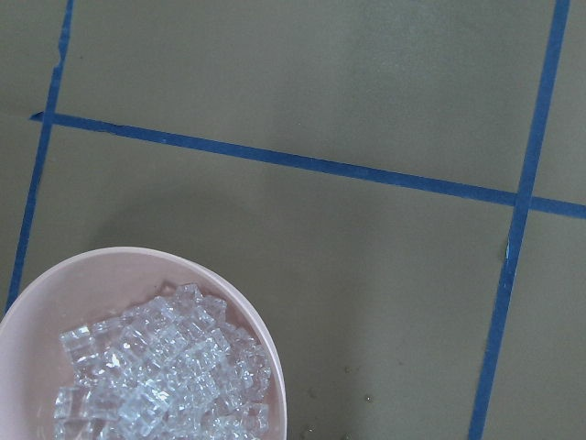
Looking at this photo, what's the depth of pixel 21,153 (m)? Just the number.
0.382
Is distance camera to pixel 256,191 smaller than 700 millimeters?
yes
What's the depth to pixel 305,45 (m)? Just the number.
0.345
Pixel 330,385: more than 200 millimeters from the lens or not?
yes
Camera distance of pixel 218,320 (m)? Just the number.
0.318
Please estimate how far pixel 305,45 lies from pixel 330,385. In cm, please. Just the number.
27.4
